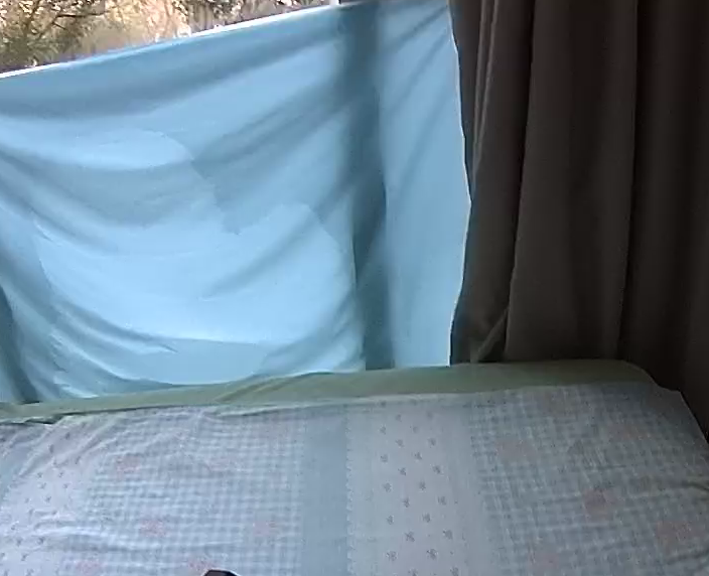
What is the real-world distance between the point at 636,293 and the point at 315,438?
607 mm

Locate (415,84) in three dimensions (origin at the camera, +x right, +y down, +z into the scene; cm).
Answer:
(9.4, -37.4, 108.7)

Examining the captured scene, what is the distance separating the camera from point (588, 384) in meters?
0.94

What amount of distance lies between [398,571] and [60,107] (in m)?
1.07

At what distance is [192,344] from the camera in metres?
1.35

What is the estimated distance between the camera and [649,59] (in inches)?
32.98

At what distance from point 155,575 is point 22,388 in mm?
928

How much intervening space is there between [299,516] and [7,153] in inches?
39.21

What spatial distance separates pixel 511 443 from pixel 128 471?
23.63 inches

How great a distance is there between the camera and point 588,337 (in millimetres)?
1056

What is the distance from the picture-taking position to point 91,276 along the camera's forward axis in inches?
50.37

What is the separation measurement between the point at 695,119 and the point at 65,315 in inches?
52.40

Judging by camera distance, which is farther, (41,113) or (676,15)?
(41,113)

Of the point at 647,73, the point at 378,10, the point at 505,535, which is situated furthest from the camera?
the point at 378,10

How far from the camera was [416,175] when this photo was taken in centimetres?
115.6

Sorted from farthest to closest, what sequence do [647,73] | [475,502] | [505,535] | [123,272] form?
1. [123,272]
2. [647,73]
3. [475,502]
4. [505,535]

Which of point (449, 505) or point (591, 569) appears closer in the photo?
point (591, 569)

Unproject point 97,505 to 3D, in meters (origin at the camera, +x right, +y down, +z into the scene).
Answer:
(-0.409, 0.301, 0.846)

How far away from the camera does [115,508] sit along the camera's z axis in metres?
0.84

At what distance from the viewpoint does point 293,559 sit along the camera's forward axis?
0.71m

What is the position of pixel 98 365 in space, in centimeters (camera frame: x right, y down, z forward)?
(-62.1, 15.4, 138.5)

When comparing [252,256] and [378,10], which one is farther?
[252,256]

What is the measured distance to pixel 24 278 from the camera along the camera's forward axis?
1.29 metres
